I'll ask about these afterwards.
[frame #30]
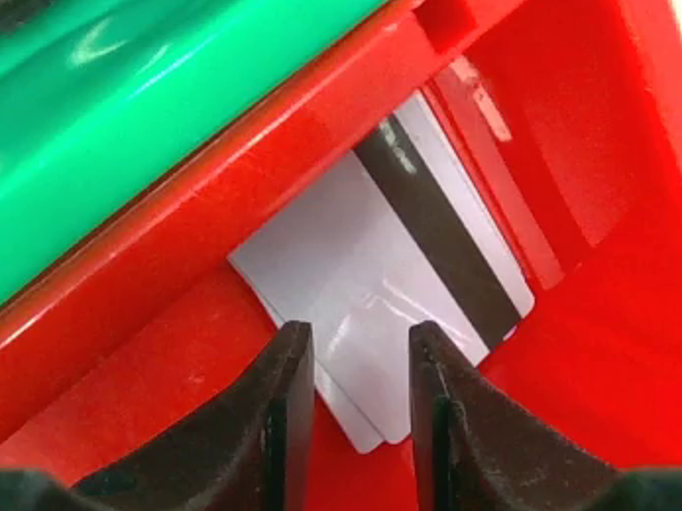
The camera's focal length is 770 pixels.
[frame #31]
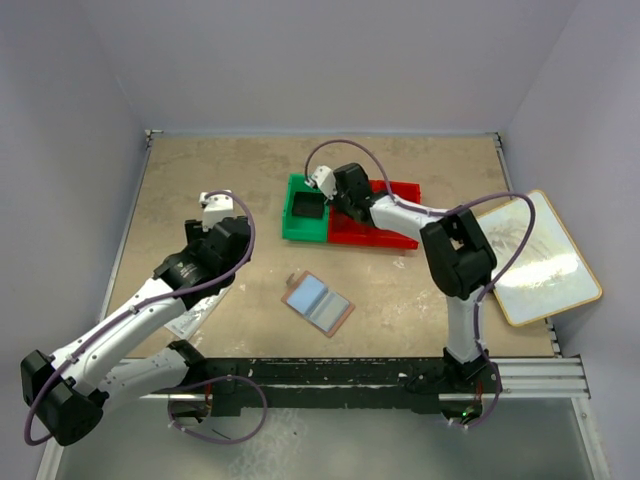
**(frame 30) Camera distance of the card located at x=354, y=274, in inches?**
7

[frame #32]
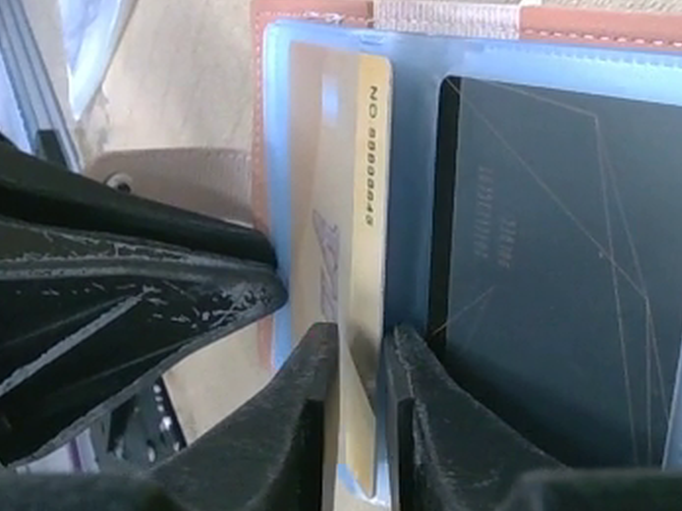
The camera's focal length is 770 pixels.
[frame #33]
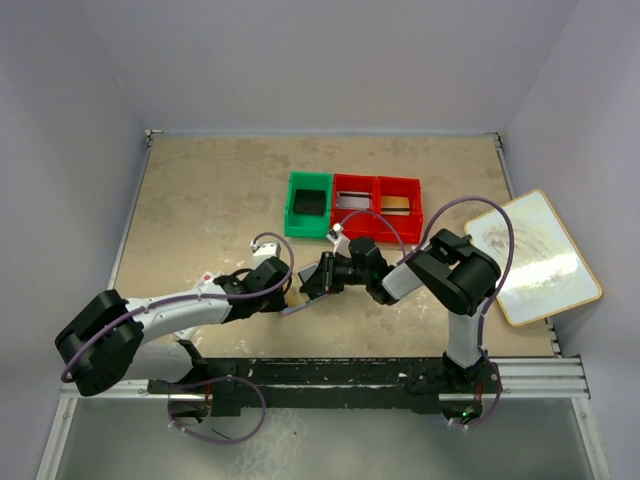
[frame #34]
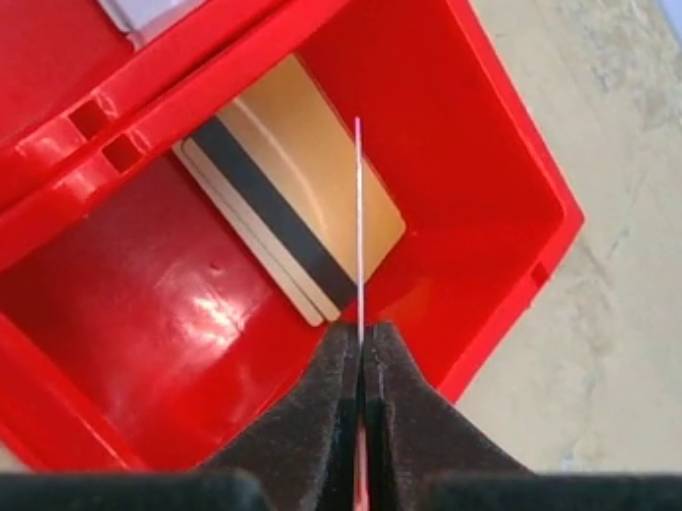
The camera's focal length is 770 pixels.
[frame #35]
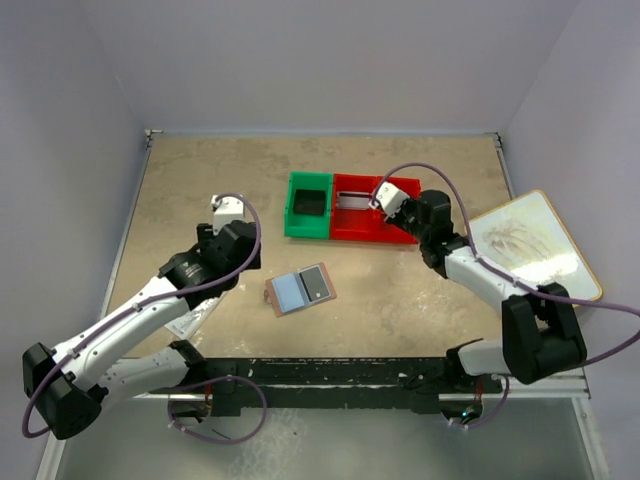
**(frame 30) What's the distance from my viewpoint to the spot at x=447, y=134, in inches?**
7

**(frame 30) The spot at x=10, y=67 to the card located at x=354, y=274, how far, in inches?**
3

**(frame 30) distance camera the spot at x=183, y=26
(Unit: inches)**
4

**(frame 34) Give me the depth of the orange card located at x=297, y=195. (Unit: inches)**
11

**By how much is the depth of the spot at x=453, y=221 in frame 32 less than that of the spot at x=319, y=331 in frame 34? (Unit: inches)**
6

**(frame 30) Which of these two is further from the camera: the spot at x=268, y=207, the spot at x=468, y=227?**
spot at x=468, y=227

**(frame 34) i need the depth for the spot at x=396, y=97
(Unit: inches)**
11

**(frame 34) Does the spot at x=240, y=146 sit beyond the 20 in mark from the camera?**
no

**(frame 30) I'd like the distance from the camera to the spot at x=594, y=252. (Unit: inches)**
7

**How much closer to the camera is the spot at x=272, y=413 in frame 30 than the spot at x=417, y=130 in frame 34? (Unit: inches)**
7

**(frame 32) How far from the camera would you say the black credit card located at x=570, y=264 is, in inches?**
4

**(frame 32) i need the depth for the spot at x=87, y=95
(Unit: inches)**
15

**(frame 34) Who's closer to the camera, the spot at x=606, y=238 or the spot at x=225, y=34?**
spot at x=225, y=34

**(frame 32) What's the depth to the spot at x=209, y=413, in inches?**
11

